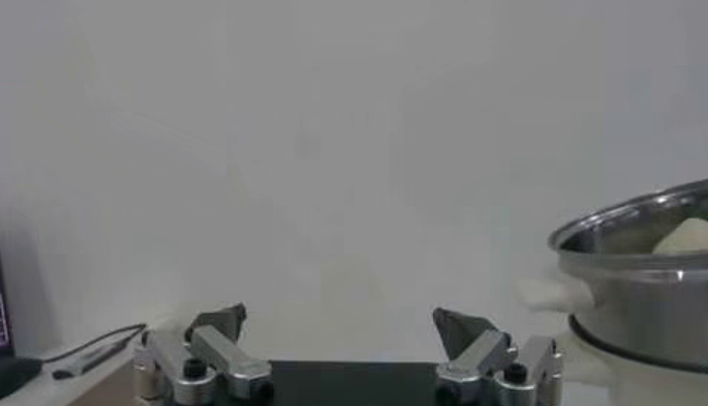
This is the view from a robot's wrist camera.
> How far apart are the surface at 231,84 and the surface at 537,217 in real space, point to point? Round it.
19 inches or so.
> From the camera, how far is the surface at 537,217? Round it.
27 inches or so.
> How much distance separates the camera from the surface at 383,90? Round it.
That's 27 inches.
